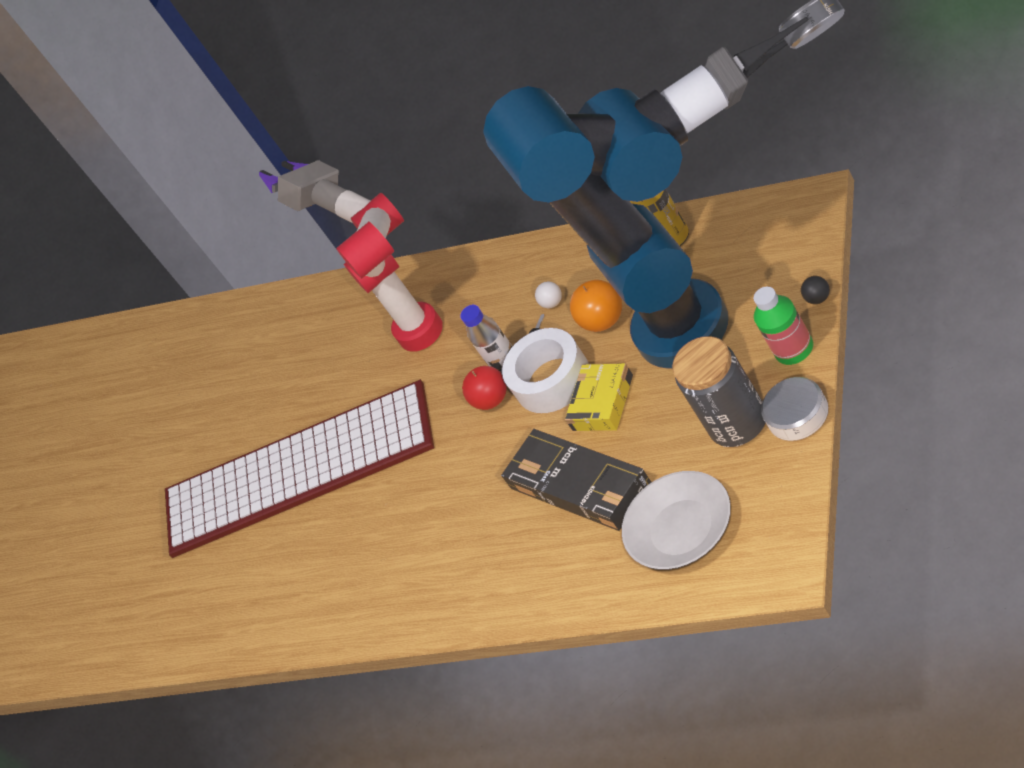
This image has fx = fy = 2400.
The z-distance from the camera to the plate at pixel 675,519 is 3.20 meters.
In this image, the depth of the box at pixel 599,397 is roughly 3.35 meters.
Between the can at pixel 815,22 and pixel 941,566, the more distant from the lens is pixel 941,566.
Measured in 3D, the distance from pixel 607,103 to the plate at pixel 675,519 is 0.56 meters.
Pixel 607,103 has a depth from the camera of 3.13 meters.
Pixel 596,373 sits 3.38 meters from the camera.
In camera coordinates, pixel 285,444 has a depth of 3.57 meters.
